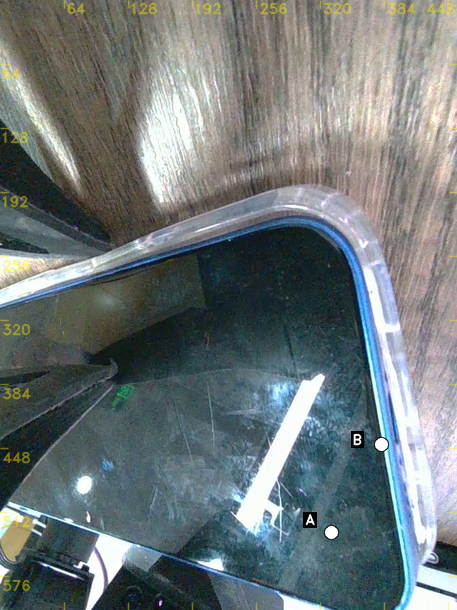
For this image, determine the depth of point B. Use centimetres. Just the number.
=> 7.6
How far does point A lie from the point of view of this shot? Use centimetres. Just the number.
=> 8.7
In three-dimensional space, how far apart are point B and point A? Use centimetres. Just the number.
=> 2.8
